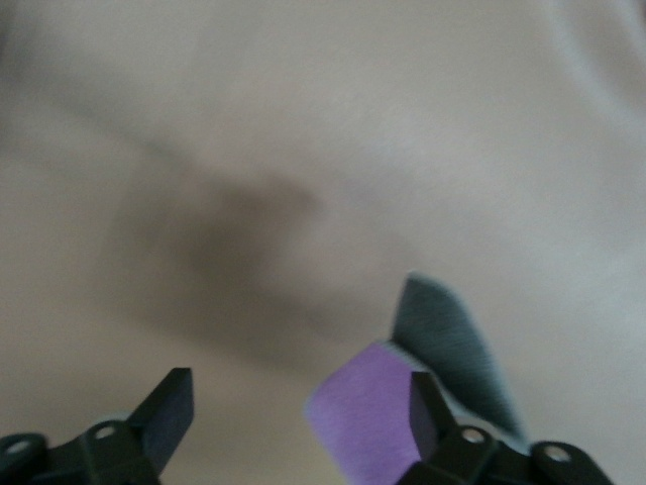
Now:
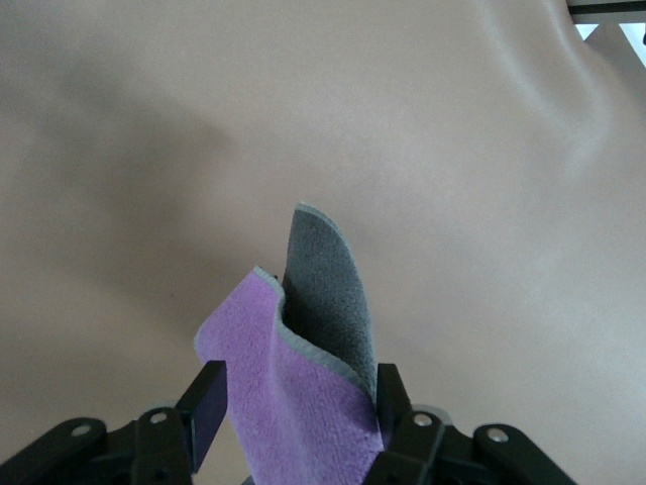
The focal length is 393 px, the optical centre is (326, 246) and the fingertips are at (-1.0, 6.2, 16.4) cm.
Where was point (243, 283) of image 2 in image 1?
[368, 353]
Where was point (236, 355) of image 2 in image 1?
[365, 426]
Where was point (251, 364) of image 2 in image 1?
[386, 438]
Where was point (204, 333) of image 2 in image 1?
[318, 399]
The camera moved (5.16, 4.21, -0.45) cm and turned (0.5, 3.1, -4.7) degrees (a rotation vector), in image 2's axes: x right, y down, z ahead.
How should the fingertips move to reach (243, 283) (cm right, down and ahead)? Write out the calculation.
Same point in image 1: (368, 353)
Lens distortion: small
With the camera's turn undone = (368, 353) rotated by (-0.5, -3.1, 4.7) degrees = (338, 358)
Parallax in x = 338 - 243 = 95 px
Pixels from centre = 338 - 326 = 12 px
Depth = (focal length * move right - pixels from centre * move ahead) / parallax = (393 * 5.16 - 12 * (-0.45)) / 95 = (2027.88 - (-5.4)) / 95 = 2033.28 / 95 = 21.4 cm
Right of the camera = (x - centre x) * depth / focal length = (243 - 326) * 21.4 / 393 = -4.5 cm
Down from the camera = (y - centre y) * depth / focal length = (283 - 246) * 21.4 / 393 = 2.0 cm
Offset = (right, down, depth) - fingertips = (-4.5, 2.0, 21.4) - (-1.0, 6.2, 16.4) = (-3.5, -4.2, 5.0) cm
Would the fingertips close on that exact spot? no
